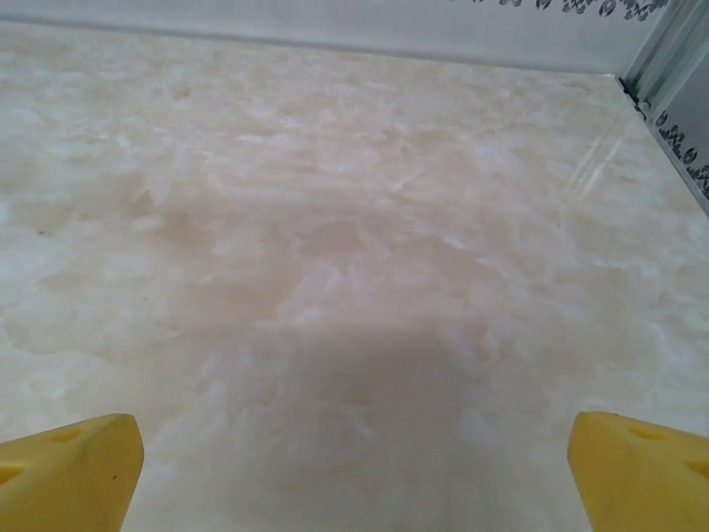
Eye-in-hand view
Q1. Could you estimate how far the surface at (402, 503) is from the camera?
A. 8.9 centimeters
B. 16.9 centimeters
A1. B

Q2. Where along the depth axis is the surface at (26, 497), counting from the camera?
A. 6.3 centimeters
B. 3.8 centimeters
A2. A

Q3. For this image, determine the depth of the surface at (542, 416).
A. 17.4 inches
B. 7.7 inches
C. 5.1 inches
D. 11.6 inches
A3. B

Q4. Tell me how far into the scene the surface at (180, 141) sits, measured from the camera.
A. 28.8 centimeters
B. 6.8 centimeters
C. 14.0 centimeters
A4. A

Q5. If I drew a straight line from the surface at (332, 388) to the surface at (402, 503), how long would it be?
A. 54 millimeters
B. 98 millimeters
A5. A

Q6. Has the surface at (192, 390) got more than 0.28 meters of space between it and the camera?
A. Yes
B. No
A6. B

